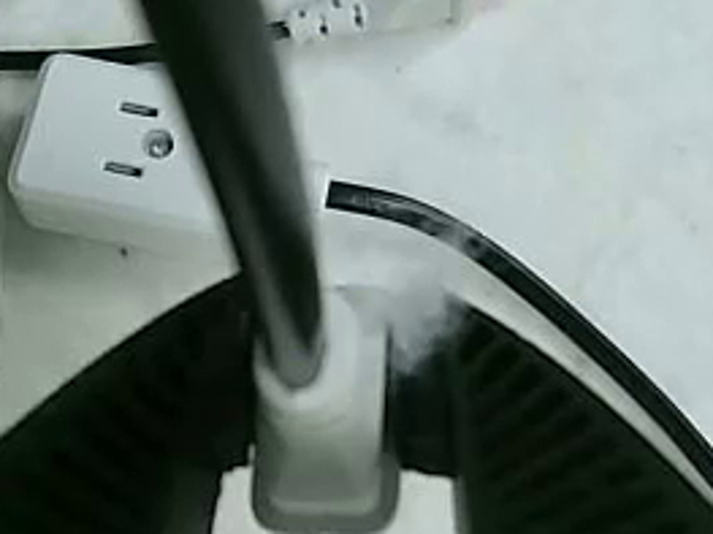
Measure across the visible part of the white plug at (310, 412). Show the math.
True size: about 1.2 cm
Edge pixels: (256, 412), (386, 412)
Apparent size = 386 - 256 = 130 px
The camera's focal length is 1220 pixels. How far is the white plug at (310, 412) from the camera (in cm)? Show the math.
Depth = focal length * true size / apparent size = 1220 * 1.2 / 130 = 11.3 cm
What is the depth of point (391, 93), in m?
0.247
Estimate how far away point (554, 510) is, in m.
0.098
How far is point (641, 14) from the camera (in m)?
0.259
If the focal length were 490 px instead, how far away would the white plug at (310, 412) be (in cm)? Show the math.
Depth = focal length * true size / apparent size = 490 * 1.2 / 130 = 4.5 cm
